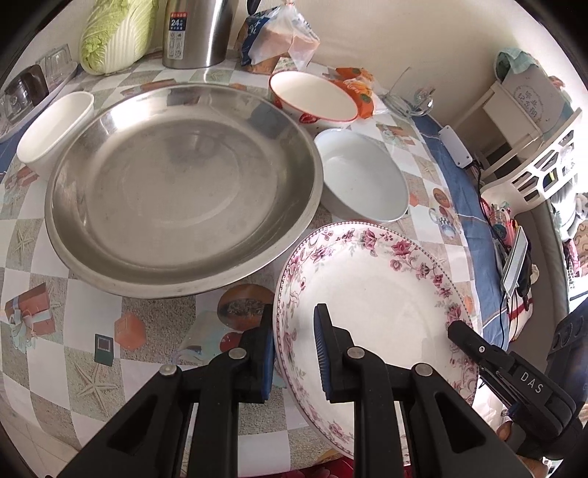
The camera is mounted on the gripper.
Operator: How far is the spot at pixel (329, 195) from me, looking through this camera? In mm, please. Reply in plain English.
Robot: 184 millimeters or so.
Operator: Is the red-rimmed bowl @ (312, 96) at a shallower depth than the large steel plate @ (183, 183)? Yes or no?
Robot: No.
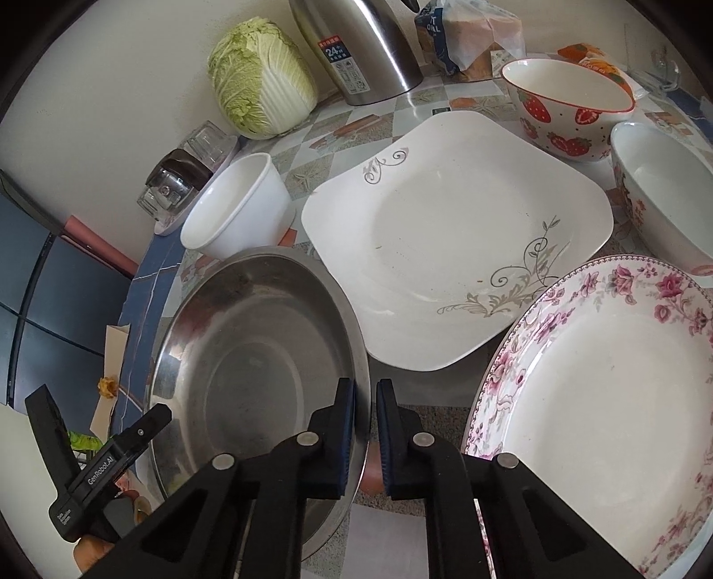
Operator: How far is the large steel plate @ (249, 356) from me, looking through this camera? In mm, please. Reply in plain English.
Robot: 203 millimeters or so.
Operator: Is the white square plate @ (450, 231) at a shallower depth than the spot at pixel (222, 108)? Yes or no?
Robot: Yes.
